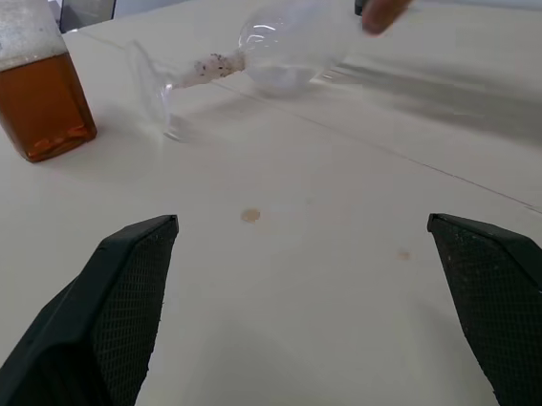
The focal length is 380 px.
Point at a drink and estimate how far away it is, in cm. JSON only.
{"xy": [37, 99], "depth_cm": 24.5}
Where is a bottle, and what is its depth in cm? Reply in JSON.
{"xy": [16, 54], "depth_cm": 22.6}
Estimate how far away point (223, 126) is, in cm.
28.2
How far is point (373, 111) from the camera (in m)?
0.28
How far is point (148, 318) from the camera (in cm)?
7.8
